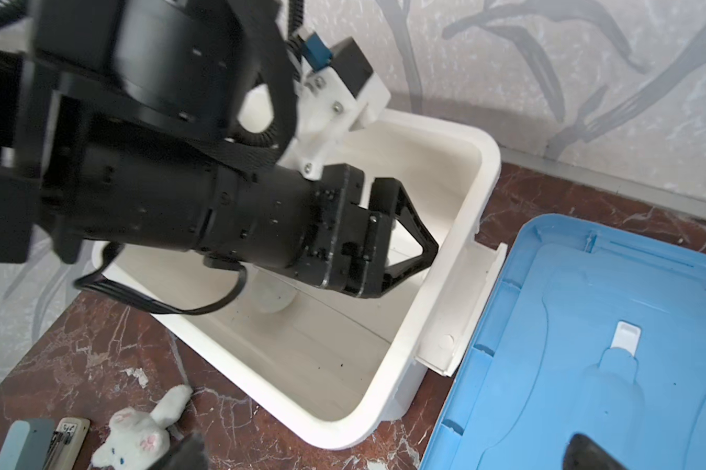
If you counted objects on each side of the photo's vertical midline, which side's count, right or left, would include the blue lid at <702, 411>?

Right.

As a diptych made by cutting this image in two, which panel omits the blue lid at <702, 411>, left or right?

Left.

